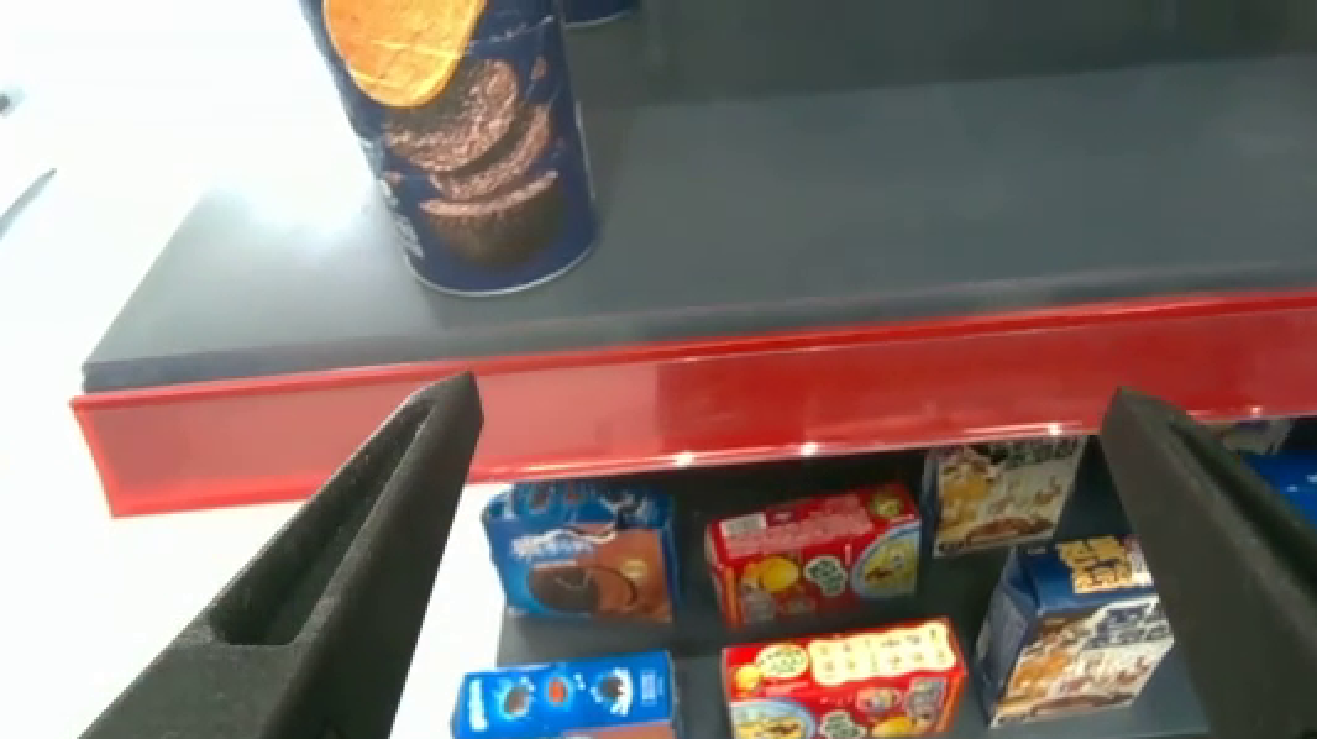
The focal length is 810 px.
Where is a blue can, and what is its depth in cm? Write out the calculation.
Location: (463, 124)
Endpoints: (367, 153), (576, 119)
Span in pixels = √((576 − 367)² + (153 − 119)²) = 212 px
Real span ≈ 5.6 cm
Depth = focal length × real span ÷ span in pixels = 810 × 5.6 ÷ 212 = 21.4 cm
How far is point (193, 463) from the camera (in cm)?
23.4
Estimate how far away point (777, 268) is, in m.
0.243
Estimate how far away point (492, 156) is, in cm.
21.2
